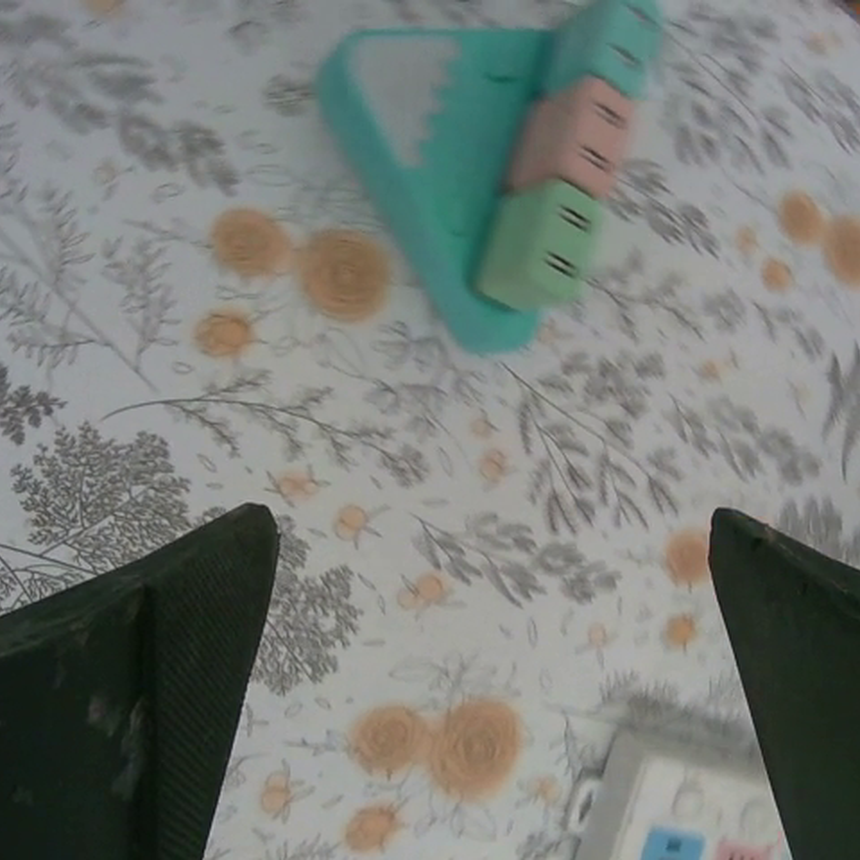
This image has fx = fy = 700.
Operator: Assuming the lens faces south, is the white strip seen at [688, 816] west or east of the teal socket strip seen at [405, 142]?
Robot: west
Operator: If the arm is centered on the teal socket strip seen at [405, 142] and needs to be centered on the white strip seen at [688, 816], does it move right or left in the camera view?
Robot: right
